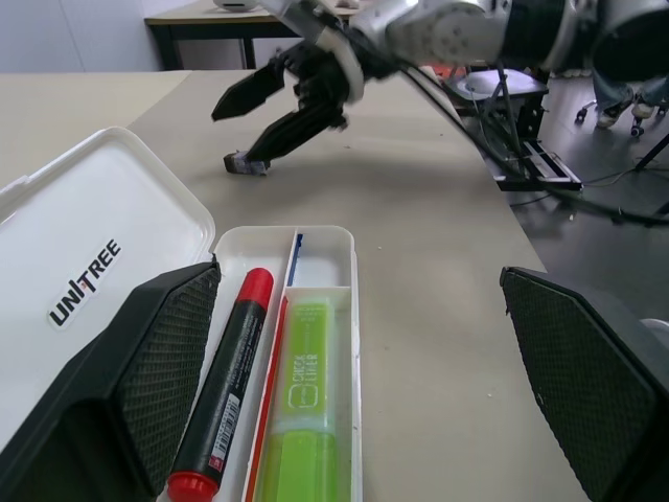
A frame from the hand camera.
Which of the spot at (463,406) and the spot at (142,451) is at the greater distance from the camera?
The spot at (463,406).
depth of the spot at (284,158) relative to the spot at (530,466), how much more
Answer in m.
0.229m.
Distance of the pencil case @ (93,251) from the lens, in m?
0.184m.
Tell me the distance from the viewpoint to the spot at (269,89). Answer in m.
0.355m.
How far into the scene is the spot at (174,305), counting from the camera, in m?
0.074m.
